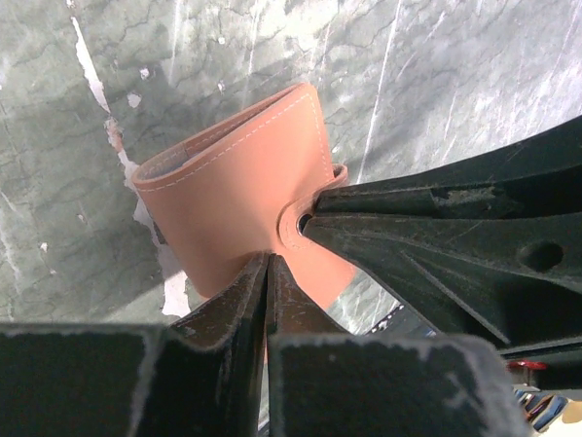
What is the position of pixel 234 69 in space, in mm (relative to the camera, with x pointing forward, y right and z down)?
(133, -20, -52)

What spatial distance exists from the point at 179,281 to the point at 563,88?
386mm

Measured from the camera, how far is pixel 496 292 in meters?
0.124

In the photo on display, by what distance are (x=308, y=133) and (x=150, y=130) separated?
55 millimetres

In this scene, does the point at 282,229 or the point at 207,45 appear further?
the point at 282,229

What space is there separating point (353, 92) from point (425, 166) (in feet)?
0.295

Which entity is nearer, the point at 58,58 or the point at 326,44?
the point at 58,58

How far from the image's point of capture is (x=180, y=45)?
0.118m

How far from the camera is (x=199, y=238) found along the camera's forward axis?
12.7 cm

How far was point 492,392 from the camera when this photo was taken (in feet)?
0.103

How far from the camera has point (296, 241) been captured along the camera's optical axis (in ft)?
0.518

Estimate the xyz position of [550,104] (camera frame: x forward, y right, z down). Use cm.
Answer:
(34.5, 23.5, -10.3)

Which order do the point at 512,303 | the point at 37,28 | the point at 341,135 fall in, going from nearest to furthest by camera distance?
1. the point at 37,28
2. the point at 512,303
3. the point at 341,135

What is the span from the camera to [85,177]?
11.4 cm

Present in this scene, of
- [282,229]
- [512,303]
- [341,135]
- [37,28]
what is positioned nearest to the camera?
[37,28]

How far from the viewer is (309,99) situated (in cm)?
13.7

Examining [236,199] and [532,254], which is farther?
[236,199]

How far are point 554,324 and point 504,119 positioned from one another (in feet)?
0.750

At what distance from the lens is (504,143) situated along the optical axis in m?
0.309

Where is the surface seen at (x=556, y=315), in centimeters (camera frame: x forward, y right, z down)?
(11.1, 7.7, 2.8)

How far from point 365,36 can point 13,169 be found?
0.144m

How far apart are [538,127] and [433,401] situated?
39.3 centimetres

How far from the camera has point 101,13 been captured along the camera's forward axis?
0.333 ft
